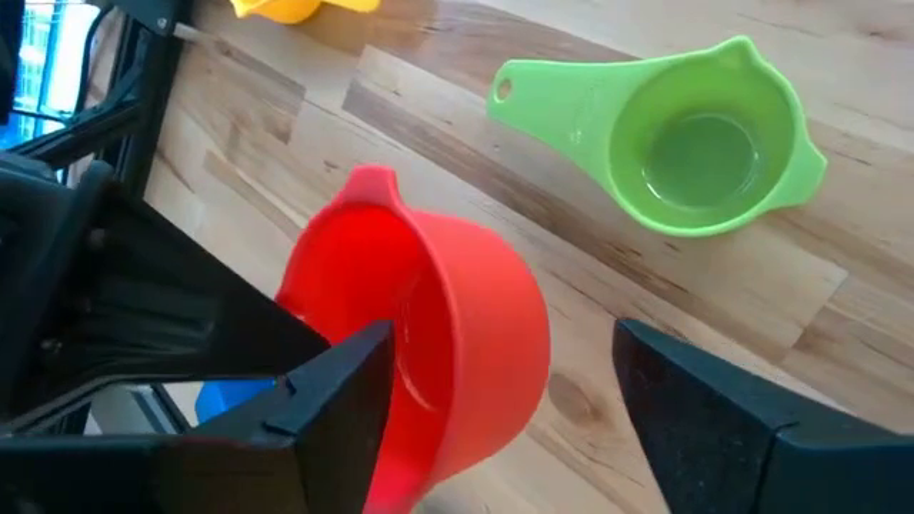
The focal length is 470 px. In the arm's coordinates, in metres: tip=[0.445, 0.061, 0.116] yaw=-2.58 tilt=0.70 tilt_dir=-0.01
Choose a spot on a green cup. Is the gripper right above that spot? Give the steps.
Green cup: at (696, 146)
Going straight down, the gripper lands at: (511, 337)
Offset right in the picture ≈ 0.021 m
Offset up in the picture ≈ 0.066 m
Picture right, in the arm's axes = (cos(yaw), sin(yaw)) = (cos(-2.58), sin(-2.58)) = (-0.846, -0.533)
Picture up, in the arm's axes = (-sin(yaw), cos(yaw)) = (0.533, -0.846)
Move = offset right × picture right + offset up × picture up = 0.021 × (-0.846, -0.533) + 0.066 × (0.533, -0.846) = (0.017, -0.067) m
Goal = tip + move = (0.445, 0.061) + (0.017, -0.067) = (0.462, -0.006) m
Distance to move = √(0.017² + (-0.067)²) = 0.069 m
Lined up (within 0.02 m)? 0.069 ≥ 0.02, so no
